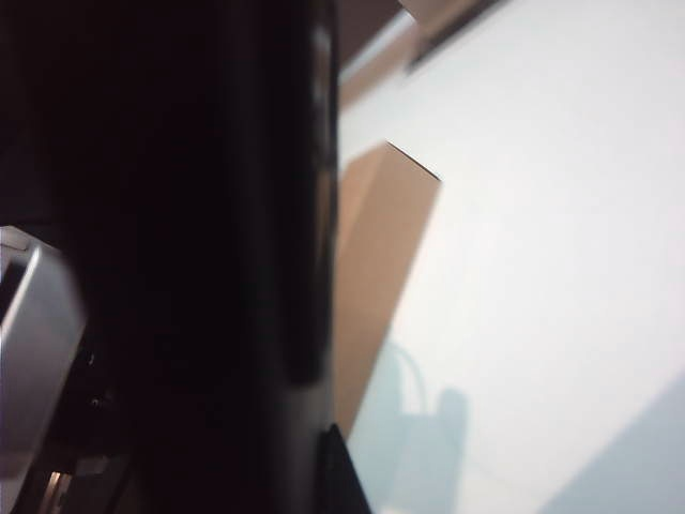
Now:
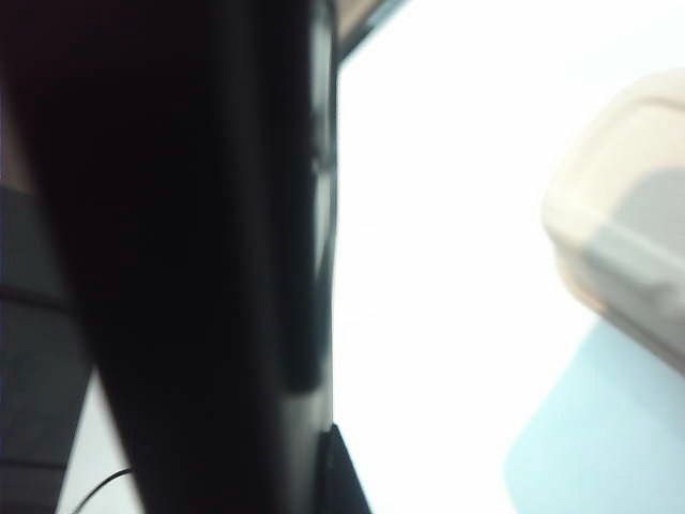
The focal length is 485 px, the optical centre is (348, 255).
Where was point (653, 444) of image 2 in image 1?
out of view
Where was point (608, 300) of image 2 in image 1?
out of view
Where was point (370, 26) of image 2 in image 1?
out of view
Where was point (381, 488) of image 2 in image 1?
[488, 435]
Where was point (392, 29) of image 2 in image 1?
out of view
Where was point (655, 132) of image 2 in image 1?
out of view
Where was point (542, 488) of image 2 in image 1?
out of view
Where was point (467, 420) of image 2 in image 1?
[629, 403]
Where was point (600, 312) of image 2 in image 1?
out of view
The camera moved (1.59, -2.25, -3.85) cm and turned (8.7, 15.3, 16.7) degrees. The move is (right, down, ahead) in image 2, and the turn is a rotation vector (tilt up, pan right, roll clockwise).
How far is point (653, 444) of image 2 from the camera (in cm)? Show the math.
In image 1: out of view, so can't triangulate
Depth ≈ 19.3 cm
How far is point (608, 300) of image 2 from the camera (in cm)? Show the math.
In image 1: out of view, so can't triangulate
Depth ≈ 21.5 cm
